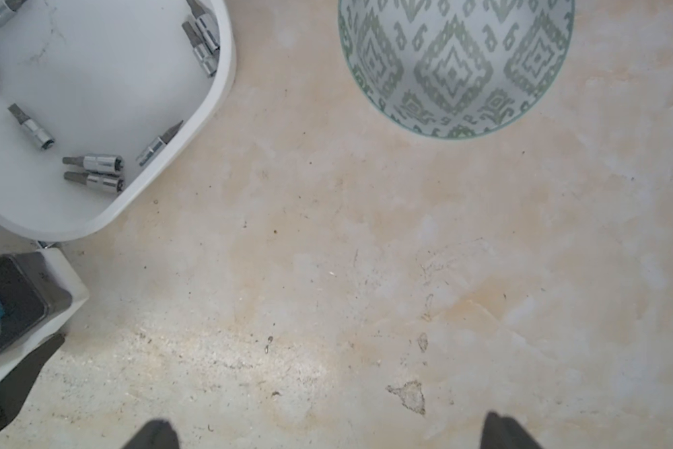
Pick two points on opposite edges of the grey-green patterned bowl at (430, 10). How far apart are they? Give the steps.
Physical span ≈ 12.0 cm
Endpoints: (338, 10), (573, 10)
Span in the image = 573 - 338 = 235 px
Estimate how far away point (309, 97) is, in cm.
29.0
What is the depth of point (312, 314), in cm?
30.4
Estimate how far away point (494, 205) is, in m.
0.294
